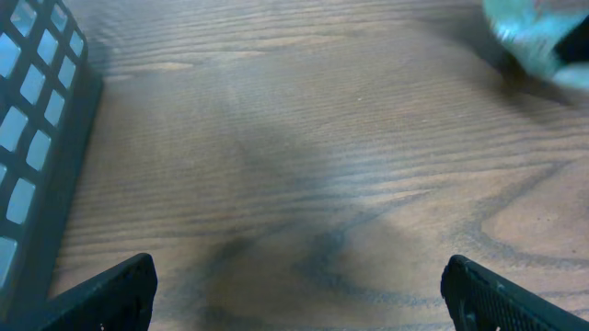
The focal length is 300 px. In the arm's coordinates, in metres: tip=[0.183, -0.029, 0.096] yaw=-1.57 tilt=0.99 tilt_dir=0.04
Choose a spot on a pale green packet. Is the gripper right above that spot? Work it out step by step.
Pale green packet: at (530, 27)
Spot straight below the gripper: (302, 305)
Error right in the image: about 0.175 m
Error up in the image: about 0.188 m
Image right, in the arm's axes = (cos(yaw), sin(yaw)) = (cos(-1.57), sin(-1.57)) = (0.001, -1.000)
Image up, in the arm's axes = (-sin(yaw), cos(yaw)) = (1.000, 0.001)
Move = error right * image right + error up * image up = 0.175 * (0.001, -1.000) + 0.188 * (1.000, 0.001) = (0.188, -0.175) m
Goal = tip + move = (0.183, -0.029) + (0.188, -0.175) = (0.371, -0.204) m
Distance to move = sqrt(0.188^2 + (-0.175)^2) = 0.257 m
Lined up (within 0.02 m)? 0.257 >= 0.02, so no
